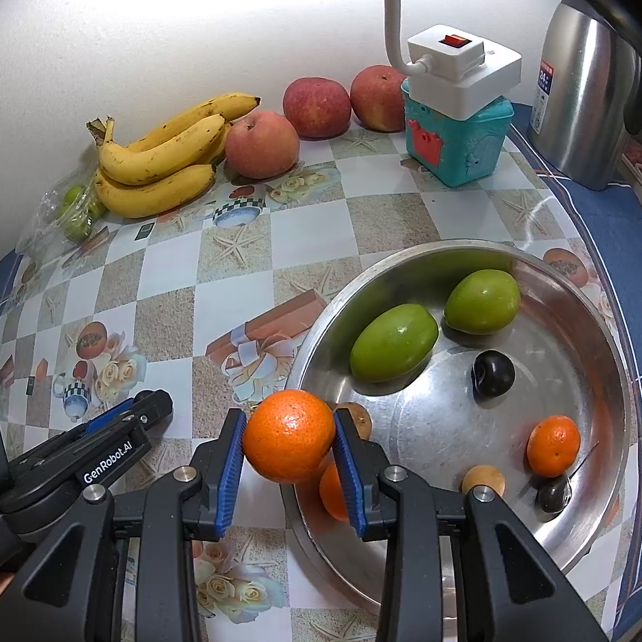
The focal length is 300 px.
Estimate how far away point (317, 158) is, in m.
0.263
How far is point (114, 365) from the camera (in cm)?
24.2
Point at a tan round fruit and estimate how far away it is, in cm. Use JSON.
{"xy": [483, 478], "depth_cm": 12.5}
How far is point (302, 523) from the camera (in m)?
0.133
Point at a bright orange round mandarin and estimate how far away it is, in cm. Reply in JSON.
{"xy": [289, 435], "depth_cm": 9.5}
